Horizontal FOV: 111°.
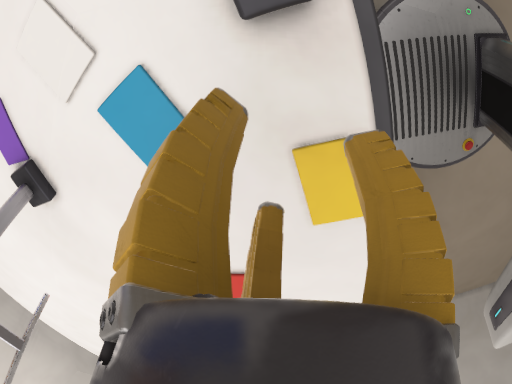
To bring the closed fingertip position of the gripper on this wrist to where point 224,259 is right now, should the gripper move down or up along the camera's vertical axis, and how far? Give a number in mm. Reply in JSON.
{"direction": "down", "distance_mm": 30}

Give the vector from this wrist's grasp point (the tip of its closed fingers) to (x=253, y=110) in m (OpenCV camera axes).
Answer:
(-0.018, -0.047, 0.059)

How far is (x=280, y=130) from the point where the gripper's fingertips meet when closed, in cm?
7.5

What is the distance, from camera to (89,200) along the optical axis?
280 mm

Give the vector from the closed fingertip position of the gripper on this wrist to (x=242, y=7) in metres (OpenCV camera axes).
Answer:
(-0.023, -0.089, -0.012)

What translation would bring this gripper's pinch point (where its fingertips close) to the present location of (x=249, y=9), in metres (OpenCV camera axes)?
(-0.019, -0.087, -0.011)

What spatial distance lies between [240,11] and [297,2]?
3.2 cm

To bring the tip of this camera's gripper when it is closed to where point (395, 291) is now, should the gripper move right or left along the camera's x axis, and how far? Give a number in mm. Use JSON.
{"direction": "right", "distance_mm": 20}

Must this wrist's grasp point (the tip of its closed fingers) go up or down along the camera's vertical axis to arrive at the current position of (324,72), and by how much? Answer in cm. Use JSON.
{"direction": "up", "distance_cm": 6.9}

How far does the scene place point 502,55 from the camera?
370 millimetres

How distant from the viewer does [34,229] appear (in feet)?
1.155

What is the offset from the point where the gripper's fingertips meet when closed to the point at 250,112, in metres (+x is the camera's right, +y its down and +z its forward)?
(-0.020, -0.046, 0.060)

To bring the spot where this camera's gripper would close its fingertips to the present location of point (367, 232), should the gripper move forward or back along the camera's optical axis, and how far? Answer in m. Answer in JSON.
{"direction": "back", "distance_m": 0.057}

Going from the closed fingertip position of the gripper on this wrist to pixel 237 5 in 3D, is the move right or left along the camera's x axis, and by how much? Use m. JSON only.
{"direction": "left", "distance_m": 0.026}

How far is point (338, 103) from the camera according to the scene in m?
0.181

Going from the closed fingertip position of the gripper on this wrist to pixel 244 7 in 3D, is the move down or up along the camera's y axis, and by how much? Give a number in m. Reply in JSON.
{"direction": "up", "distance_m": 0.089}

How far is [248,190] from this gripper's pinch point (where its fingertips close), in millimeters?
112

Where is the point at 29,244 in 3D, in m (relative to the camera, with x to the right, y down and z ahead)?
(-0.466, 0.108, 0.396)
